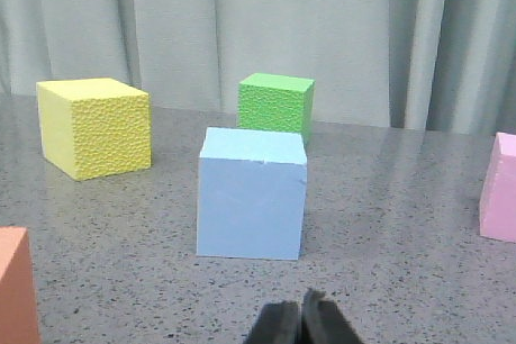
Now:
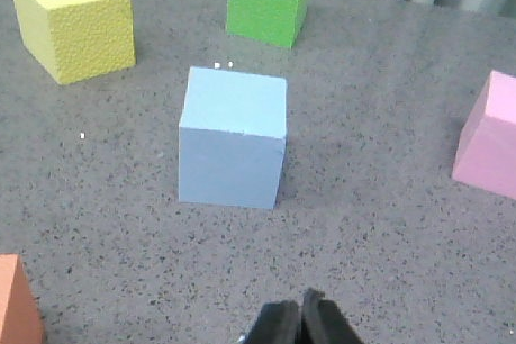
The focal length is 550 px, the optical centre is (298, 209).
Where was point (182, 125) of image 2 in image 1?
[202, 157]
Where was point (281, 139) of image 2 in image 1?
[302, 166]
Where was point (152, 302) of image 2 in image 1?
[170, 336]
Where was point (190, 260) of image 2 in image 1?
[211, 300]
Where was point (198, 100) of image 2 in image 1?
[217, 144]
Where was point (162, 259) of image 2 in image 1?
[180, 300]
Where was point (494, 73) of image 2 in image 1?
[499, 134]
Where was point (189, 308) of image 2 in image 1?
[213, 340]
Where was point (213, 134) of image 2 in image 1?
[233, 165]
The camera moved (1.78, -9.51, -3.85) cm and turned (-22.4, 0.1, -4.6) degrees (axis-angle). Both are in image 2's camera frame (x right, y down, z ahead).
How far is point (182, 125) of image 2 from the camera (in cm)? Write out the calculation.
In image 1: (202, 157)
Lens distortion: small
With the camera's turn undone = (202, 157) rotated by (22.4, -0.1, 4.6) degrees = (203, -90)
Shift in y = -90 - 125 = -215 px
Pixels from centre = -90 - 209 = -299 px
Depth = (focal length · move down - pixels from centre · move ahead) / shift = (550 · (-9.51) - (-299) · (-3.85)) / (-215) = (-5230.5 - 1151.15) / (-215) = -6381.65 / (-215) = 29.7 cm
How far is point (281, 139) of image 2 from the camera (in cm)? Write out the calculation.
In image 1: (302, 166)
Lens distortion: small
With the camera's turn undone = (302, 166) rotated by (22.4, -0.1, 4.6) degrees = (315, -69)
Shift in y = -69 - 139 = -208 px
Pixels from centre = -69 - 209 = -278 px
Depth = (focal length · move down - pixels from centre · move ahead) / shift = (550 · (-9.51) - (-278) · (-3.85)) / (-208) = (-5230.5 - 1070.3) / (-208) = -6300.8 / (-208) = 30.3 cm
